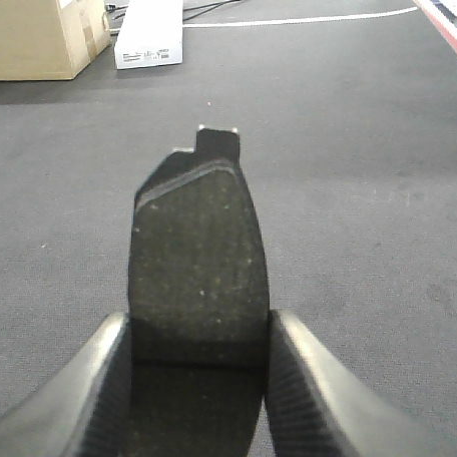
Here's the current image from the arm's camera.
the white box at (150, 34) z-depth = 106.4 cm.
